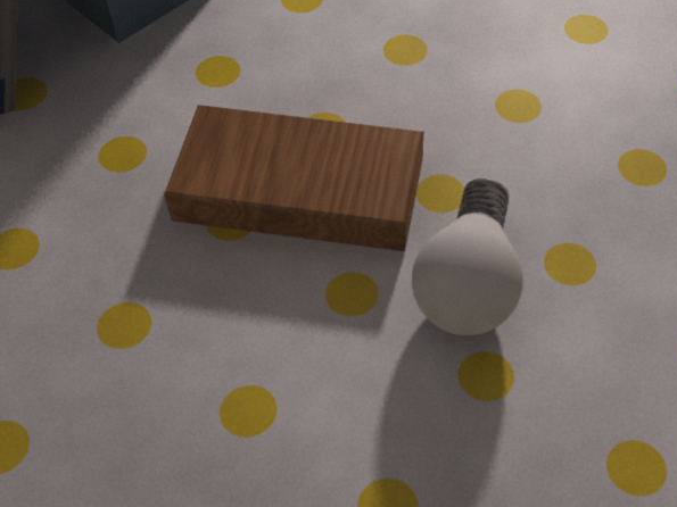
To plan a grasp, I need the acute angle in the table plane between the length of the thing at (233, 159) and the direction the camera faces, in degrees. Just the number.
75
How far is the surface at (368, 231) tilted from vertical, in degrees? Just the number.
0
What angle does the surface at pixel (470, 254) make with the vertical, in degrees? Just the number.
83
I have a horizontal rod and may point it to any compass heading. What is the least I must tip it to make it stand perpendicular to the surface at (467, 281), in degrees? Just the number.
55
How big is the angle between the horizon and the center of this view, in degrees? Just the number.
54
